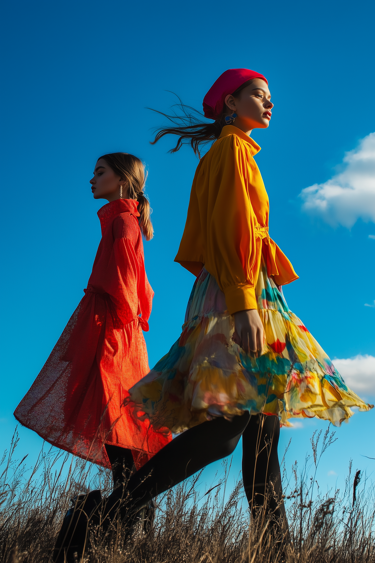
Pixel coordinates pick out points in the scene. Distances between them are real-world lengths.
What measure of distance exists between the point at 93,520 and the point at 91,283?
4.09 feet

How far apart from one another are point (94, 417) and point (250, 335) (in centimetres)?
109

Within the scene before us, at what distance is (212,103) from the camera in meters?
1.92

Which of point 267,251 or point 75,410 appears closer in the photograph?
point 267,251

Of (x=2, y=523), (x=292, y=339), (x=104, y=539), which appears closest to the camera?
(x=104, y=539)

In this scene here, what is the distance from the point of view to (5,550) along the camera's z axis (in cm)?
153

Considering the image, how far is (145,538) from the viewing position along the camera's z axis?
1470 mm

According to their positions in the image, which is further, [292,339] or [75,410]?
[75,410]

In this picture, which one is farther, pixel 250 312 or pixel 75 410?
pixel 75 410

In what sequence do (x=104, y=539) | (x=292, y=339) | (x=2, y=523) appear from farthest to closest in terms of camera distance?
(x=2, y=523) > (x=292, y=339) > (x=104, y=539)

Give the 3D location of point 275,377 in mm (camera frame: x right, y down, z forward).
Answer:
(259, 284, 1268)

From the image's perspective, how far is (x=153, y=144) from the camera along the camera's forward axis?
2078mm

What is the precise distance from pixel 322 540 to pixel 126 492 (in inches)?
37.8

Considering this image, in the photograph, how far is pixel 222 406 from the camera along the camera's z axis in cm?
118

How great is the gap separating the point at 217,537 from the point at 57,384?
1005 millimetres

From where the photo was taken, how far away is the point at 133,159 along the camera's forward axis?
2730mm

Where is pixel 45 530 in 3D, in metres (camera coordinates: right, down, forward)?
(-0.61, 1.07, 1.85)

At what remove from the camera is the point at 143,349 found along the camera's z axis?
92.7 inches

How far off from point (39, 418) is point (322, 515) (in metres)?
1.32

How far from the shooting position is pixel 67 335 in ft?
7.29

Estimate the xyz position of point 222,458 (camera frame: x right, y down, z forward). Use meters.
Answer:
(0.10, 0.53, 1.29)

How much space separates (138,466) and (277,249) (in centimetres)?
125

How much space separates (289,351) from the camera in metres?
1.33
